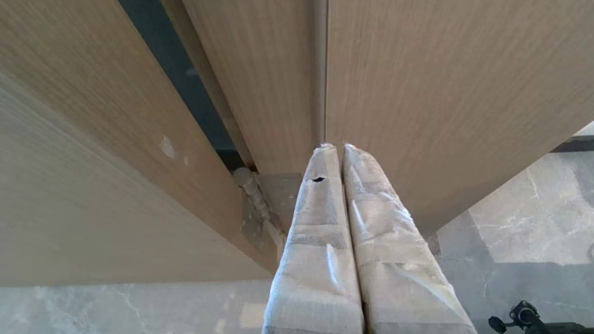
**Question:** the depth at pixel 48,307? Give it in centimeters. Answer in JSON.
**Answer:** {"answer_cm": 69.3}

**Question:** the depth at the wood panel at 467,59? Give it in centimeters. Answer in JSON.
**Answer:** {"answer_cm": 20.4}

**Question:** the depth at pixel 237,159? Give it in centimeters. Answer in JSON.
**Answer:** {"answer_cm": 35.1}

